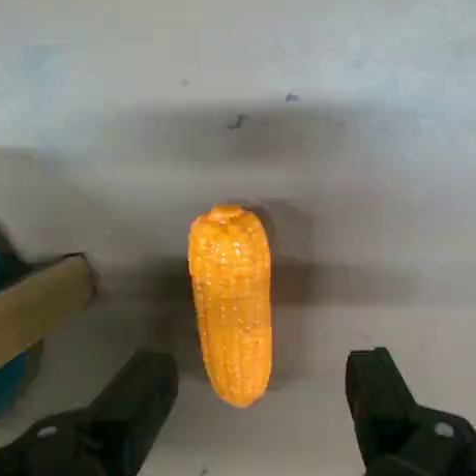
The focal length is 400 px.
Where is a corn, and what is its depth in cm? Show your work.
Pixel: (229, 248)
Edges: (195, 306), (269, 305)
Span in pixels = sqrt((269 - 195)^2 + (306 - 305)^2) = 74 px
True span ≈ 4.2 cm
Distance = focal length * true span / span in pixels = 400 * 4.2 / 74 = 22.7 cm
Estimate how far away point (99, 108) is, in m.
0.237
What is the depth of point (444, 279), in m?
0.247
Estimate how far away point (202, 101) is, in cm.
23.0
